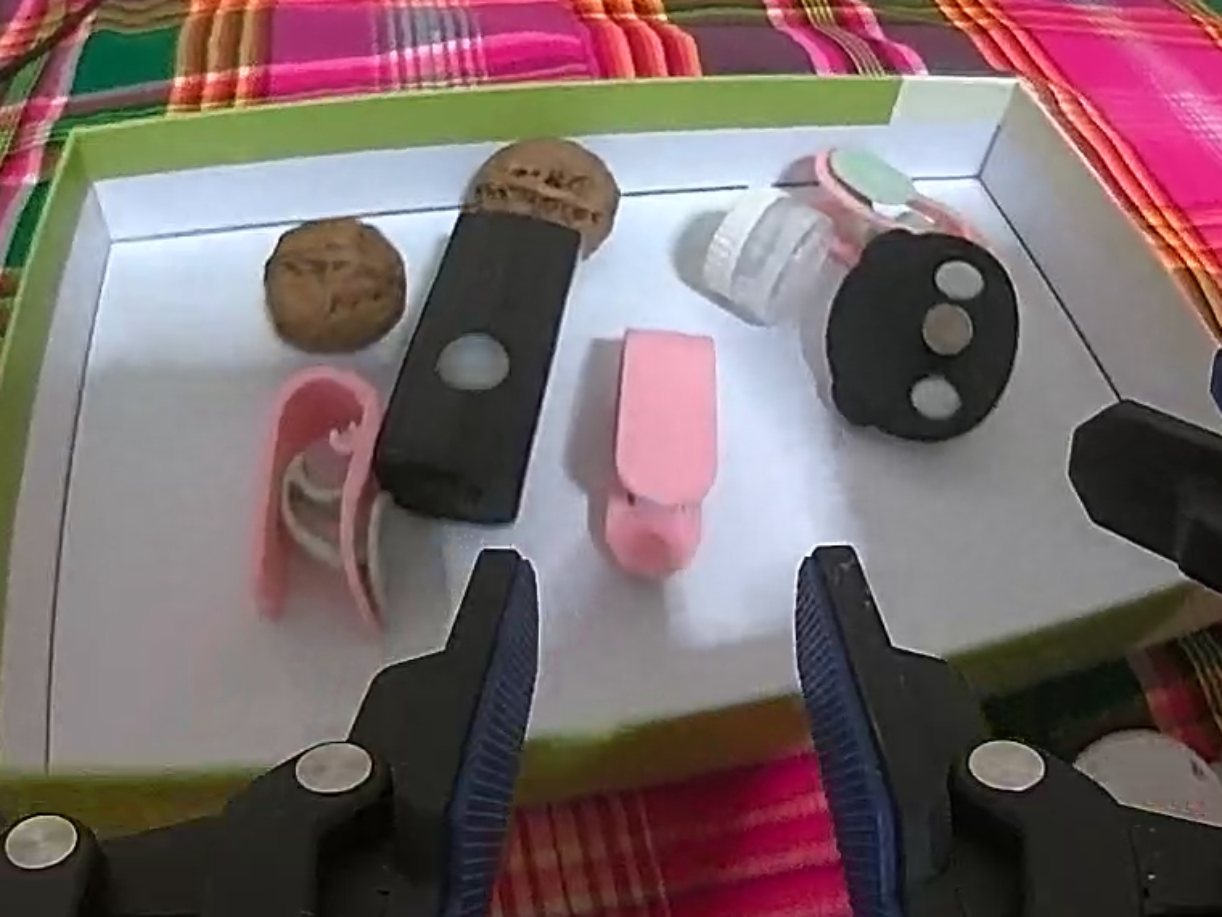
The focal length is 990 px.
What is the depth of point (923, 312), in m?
0.202
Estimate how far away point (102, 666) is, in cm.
14.8
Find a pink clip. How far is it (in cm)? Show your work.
Location: (668, 374)
Opposite edges: (651, 578), (676, 333)
Apparent size = sqrt((676 - 651)^2 + (578 - 333)^2) = 246 px
Actual size ≈ 4.7 cm
Distance from the camera = focal length * actual size / apparent size = 990 * 4.7 / 246 = 18.9 cm
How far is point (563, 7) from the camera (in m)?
0.312
